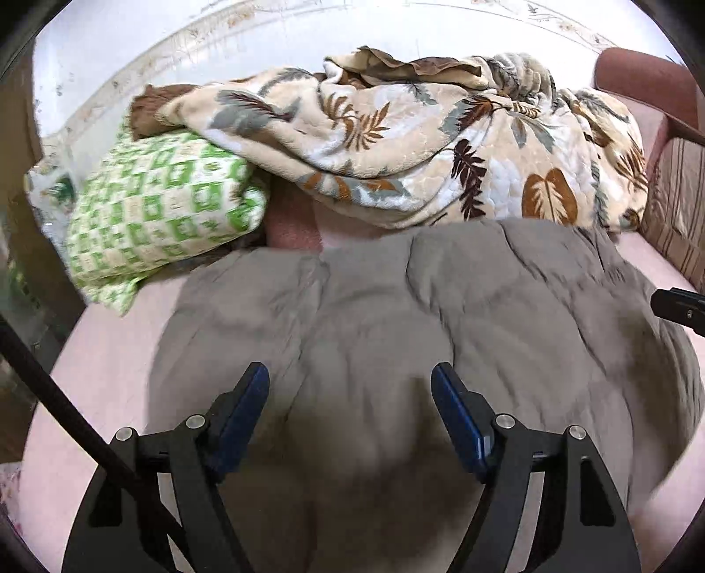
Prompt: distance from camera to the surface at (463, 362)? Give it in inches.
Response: 5.3

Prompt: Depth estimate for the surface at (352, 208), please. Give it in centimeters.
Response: 35.0

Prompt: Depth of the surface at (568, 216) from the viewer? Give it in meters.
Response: 0.323

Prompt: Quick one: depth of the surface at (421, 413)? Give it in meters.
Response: 0.121

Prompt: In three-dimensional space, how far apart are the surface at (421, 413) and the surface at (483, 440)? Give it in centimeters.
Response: 6.0

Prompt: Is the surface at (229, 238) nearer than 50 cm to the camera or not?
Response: yes

